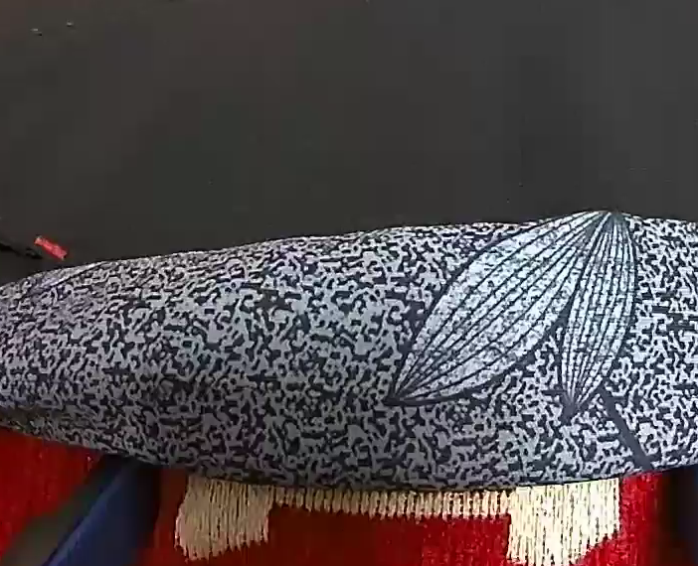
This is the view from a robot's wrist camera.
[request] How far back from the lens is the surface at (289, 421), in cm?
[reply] approximately 9 centimetres
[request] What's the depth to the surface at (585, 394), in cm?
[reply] approximately 8 centimetres
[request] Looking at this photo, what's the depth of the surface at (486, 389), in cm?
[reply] approximately 8 centimetres
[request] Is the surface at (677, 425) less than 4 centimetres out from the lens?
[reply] no
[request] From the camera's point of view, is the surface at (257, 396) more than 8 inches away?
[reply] no
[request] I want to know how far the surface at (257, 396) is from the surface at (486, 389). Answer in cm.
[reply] approximately 3 centimetres
